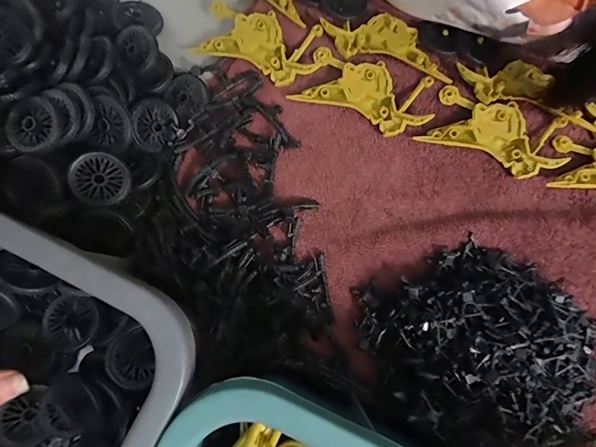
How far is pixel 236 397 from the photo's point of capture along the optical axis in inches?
6.09

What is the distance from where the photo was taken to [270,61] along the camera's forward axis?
282 millimetres

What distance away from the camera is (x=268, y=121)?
0.904 ft

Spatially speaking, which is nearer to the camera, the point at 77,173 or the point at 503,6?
the point at 503,6

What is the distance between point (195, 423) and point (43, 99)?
0.724ft

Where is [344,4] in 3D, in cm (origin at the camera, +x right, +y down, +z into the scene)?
(3.7, -17.4, 28.2)

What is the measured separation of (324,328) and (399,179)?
12.4cm

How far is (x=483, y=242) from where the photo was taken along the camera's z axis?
25.7cm

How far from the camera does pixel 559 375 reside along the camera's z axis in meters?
0.22

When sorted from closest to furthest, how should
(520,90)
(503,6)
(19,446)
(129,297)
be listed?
1. (129,297)
2. (503,6)
3. (19,446)
4. (520,90)

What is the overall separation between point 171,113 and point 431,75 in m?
0.20

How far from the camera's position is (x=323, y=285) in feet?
0.84

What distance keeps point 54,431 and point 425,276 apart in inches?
10.48

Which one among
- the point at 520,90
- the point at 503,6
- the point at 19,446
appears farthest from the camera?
the point at 520,90

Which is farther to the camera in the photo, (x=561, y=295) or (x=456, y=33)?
(x=456, y=33)

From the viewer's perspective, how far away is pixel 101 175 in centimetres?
24.2

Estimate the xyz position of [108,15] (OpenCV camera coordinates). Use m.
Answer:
(-0.151, -0.167, 0.283)

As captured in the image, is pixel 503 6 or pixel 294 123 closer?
pixel 503 6

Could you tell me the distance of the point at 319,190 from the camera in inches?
10.63

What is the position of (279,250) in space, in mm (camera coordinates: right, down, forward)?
(-13, 20, 258)

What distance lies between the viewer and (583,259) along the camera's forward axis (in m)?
0.26

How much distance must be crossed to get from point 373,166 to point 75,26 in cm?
24.5

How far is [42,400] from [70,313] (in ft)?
0.19
